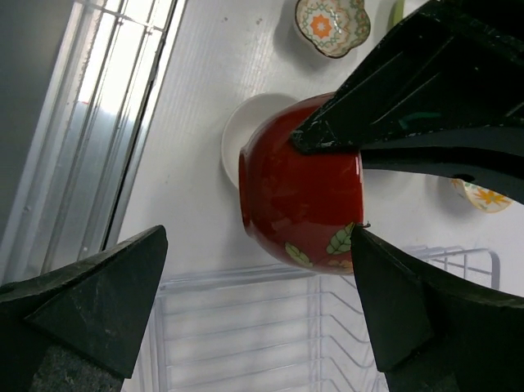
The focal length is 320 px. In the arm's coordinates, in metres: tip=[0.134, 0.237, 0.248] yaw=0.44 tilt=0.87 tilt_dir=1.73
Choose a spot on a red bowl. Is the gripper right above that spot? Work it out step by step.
Red bowl: pixel (303, 196)
Where the gripper would land: (236, 221)
Error right in the picture ≈ 0.024 m
Error up in the picture ≈ 0.016 m
Picture right, in the arm's axes = (cos(yaw), sin(yaw)) = (cos(0.44), sin(0.44)) = (0.905, 0.426)
Picture up, in the arm's axes = (-sin(yaw), cos(yaw)) = (-0.426, 0.905)
Move = error right × picture right + error up × picture up = 0.024 × (0.905, 0.426) + 0.016 × (-0.426, 0.905) = (0.015, 0.025) m
New position = tip + move = (0.134, 0.237) + (0.015, 0.025) = (0.149, 0.262) m
Distance to move = √(0.015² + 0.025²) = 0.029 m
Lined up (within 0.02 m)? 0.029 ≥ 0.02, so no
